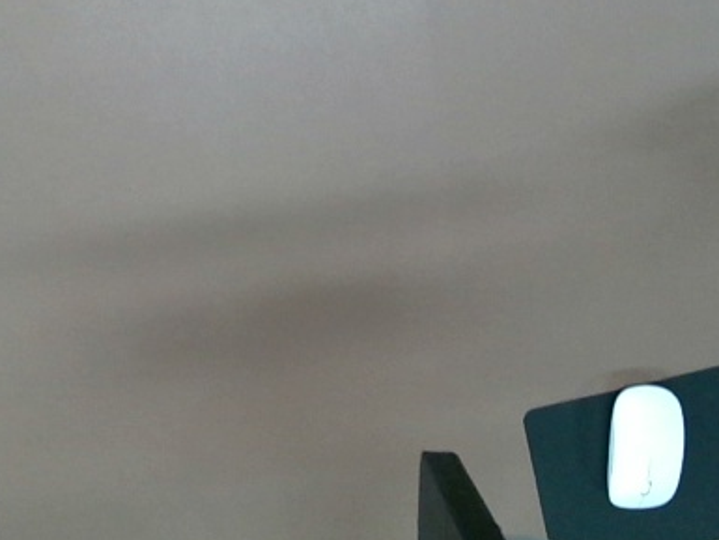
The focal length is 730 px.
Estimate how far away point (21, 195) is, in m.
0.597
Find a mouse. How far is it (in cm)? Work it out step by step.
Position in the image: (647, 443)
Opposite edges: (609, 445), (683, 449)
Size in pixels = √((683 − 609)² + (449 − 445)²) = 74 px
Real size ≈ 6.2 cm
Distance = focal length × real size ÷ size in pixels = 730 × 6.2 ÷ 74 = 61.2 cm
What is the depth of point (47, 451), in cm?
64.1
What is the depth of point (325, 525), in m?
0.647
